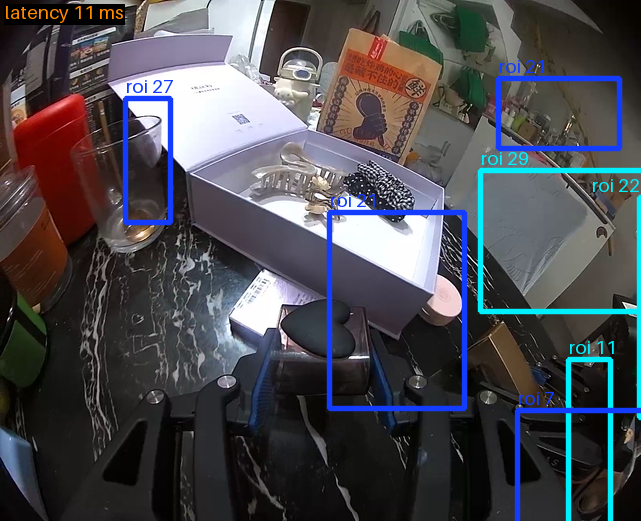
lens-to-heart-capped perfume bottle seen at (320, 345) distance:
4 in
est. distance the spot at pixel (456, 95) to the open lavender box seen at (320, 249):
103 in
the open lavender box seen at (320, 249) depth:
7 in
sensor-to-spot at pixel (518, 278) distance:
25 in
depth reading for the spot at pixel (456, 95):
65 in
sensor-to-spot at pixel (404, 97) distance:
11 in
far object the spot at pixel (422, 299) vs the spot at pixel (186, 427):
the spot at pixel (422, 299)
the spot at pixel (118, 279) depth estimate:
6 in
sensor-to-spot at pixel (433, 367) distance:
7 in
